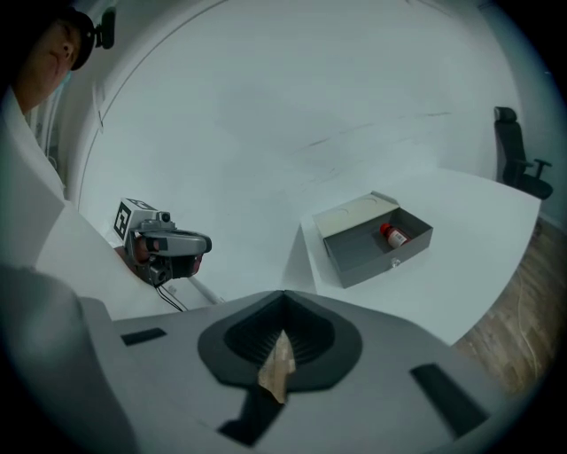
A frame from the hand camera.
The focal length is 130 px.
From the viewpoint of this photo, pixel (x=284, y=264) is 74 cm away.
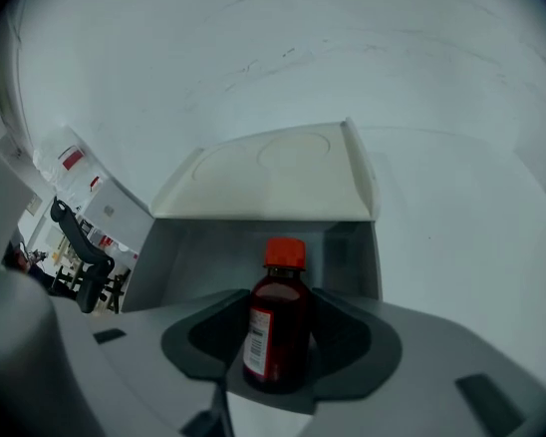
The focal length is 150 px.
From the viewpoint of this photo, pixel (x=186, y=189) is 18 cm away.
